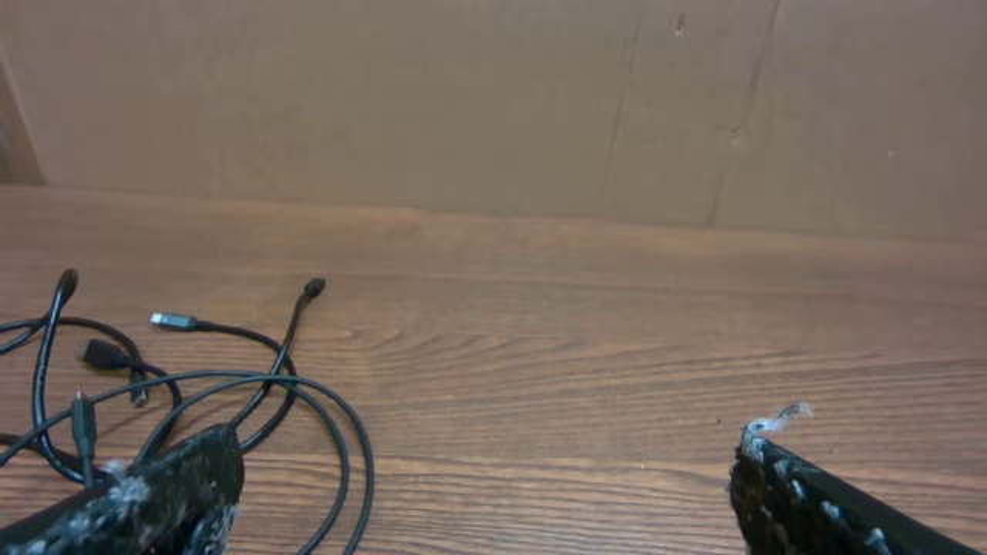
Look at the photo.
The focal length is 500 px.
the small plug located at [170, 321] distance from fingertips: 37.2cm.
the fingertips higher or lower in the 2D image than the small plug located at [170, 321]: Lower.
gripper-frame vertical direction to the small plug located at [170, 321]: Down.
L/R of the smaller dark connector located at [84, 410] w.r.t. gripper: Left.
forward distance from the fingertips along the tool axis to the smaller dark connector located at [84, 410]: 12.6cm.
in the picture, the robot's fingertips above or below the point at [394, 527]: Above.
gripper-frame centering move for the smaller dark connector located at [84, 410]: 20.9cm left, then 9.9cm down.
